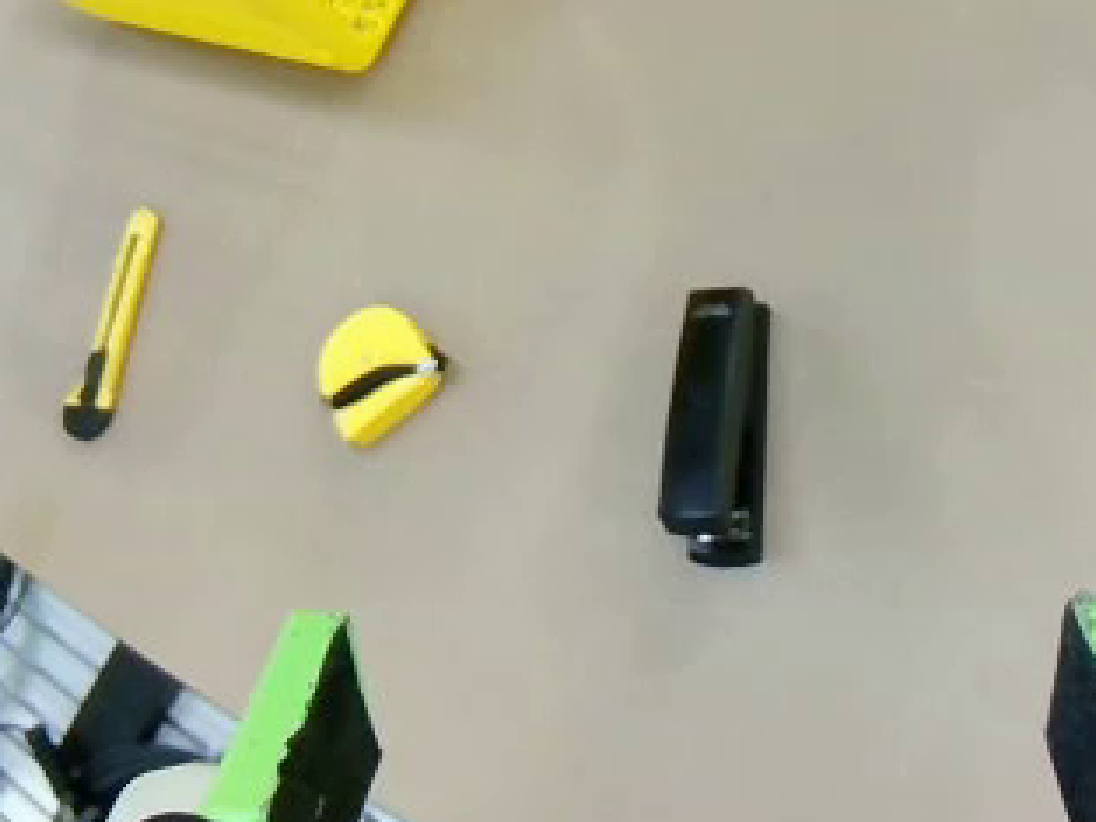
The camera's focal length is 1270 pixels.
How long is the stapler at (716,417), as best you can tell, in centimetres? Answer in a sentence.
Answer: Judging from the image, the stapler at (716,417) is about 12.0 cm long.
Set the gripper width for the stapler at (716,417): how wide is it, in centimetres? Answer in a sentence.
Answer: The physical width of the stapler at (716,417) comes out to 4.1 cm.
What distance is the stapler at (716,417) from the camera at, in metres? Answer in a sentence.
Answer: The range from the camera to the stapler at (716,417) is 0.527 m.
